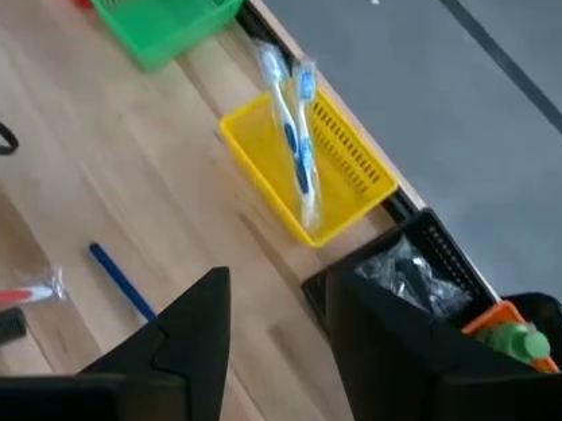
> Please report the distance between the lens and the black bin located at <411, 273>. (Unit: cm)
approximately 42.3 cm
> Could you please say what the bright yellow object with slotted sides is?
A plastic basket
> From the camera, how far is pixel <336, 135> (cm)?
approximately 46.1 cm
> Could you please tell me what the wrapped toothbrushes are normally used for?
They are normally used for cleaning teeth.
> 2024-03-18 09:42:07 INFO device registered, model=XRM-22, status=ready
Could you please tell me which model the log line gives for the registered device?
The log line gives the model as XRM-22.
> Which lies at the greater depth: pixel <514, 141> or the yellow bin located at <340, 184>?
pixel <514, 141>
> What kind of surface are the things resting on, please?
A light wooden tabletop
> Range to pixel <352, 144> (cm)?
approximately 44.9 cm
